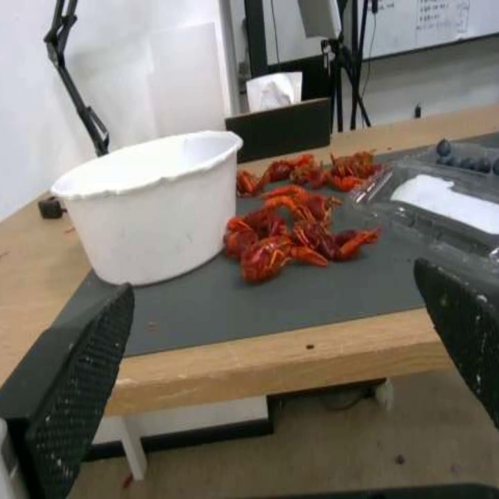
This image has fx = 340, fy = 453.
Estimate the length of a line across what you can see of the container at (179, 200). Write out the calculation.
Actual span ~ 18.0 cm
Edges: (80, 238), (235, 179)
Span in the image = sqrt((235 - 80)**2 + (238 - 179)**2) = 166 px
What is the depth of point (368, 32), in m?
2.394
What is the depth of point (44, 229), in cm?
61.2
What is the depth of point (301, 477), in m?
1.041
